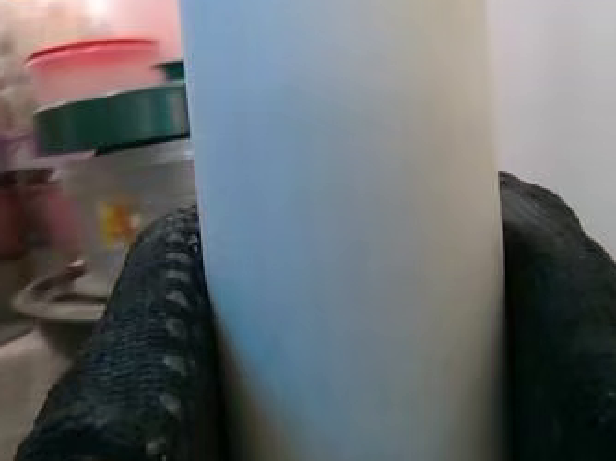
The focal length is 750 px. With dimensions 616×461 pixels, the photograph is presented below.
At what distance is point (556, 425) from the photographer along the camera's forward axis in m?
0.065

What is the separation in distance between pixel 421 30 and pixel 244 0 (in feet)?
0.052

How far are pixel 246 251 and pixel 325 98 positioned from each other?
0.052 ft

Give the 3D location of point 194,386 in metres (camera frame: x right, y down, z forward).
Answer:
(-0.010, 0.013, 0.063)

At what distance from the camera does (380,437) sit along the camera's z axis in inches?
2.72

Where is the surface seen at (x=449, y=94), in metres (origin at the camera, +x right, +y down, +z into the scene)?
(0.012, -0.012, 0.066)

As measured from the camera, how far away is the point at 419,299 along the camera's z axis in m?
0.067

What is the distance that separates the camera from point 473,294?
0.069 meters

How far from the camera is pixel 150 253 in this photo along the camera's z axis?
0.075m

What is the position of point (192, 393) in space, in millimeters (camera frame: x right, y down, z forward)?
(-10, 14, 62)

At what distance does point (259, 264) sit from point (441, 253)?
0.65 inches

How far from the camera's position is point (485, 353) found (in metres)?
0.072

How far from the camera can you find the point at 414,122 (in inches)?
2.56

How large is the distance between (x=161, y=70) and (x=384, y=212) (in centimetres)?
76.5

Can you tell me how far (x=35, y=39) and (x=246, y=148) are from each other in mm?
1186

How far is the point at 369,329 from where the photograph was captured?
6.7 centimetres

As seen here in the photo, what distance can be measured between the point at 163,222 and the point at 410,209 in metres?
0.029

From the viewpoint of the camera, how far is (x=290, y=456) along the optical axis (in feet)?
0.233
